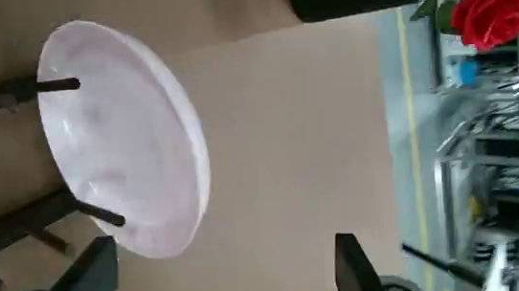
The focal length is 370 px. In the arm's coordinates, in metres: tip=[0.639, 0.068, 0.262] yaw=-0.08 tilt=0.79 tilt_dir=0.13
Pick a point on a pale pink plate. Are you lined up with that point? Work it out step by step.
Pale pink plate: at (124, 139)
Spot straight below the gripper: (46, 174)
Gap right in the image ≈ 0.031 m
Gap up in the image ≈ 0.034 m
Image right, in the arm's axes = (cos(yaw), sin(yaw)) = (cos(-0.08), sin(-0.08)) = (0.997, -0.080)
Image up, in the arm's axes = (-sin(yaw), cos(yaw)) = (0.080, 0.997)
Move = gap right × image right + gap up × image up = 0.031 × (0.997, -0.080) + 0.034 × (0.080, 0.997) = (0.034, 0.031) m
New position = tip + move = (0.639, 0.068) + (0.034, 0.031) = (0.673, 0.099) m
Length of the move = √(0.034² + 0.031²) = 0.046 m
Lined up (within 0.02 m)? 0.046 ≥ 0.02, so no
